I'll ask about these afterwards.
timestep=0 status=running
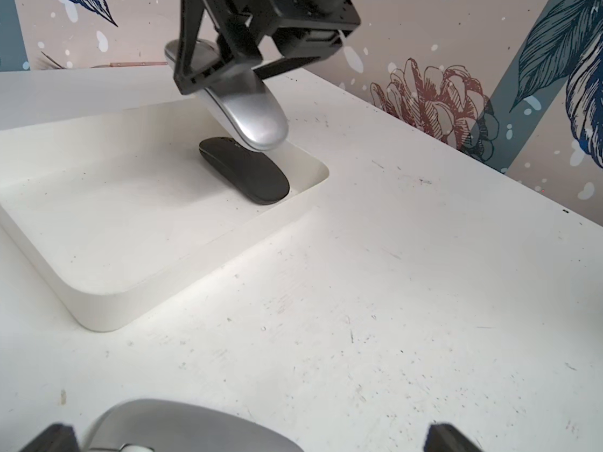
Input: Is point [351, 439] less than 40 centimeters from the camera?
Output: Yes
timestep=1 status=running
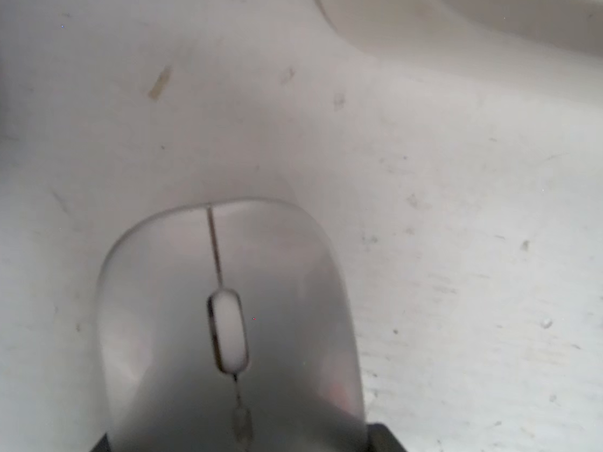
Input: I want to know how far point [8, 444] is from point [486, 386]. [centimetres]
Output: Around 13.7 centimeters
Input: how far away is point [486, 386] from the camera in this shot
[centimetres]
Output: Around 11.7 centimeters
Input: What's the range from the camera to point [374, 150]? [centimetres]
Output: Around 9.5 centimeters
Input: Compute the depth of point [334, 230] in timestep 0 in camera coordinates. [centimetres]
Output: Around 37.4 centimeters
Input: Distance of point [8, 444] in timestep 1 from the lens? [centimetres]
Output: Around 8.6 centimeters
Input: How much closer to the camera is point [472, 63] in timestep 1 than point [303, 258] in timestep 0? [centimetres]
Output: 23.0 centimeters
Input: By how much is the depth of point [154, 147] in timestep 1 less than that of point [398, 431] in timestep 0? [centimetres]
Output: 14.7 centimeters
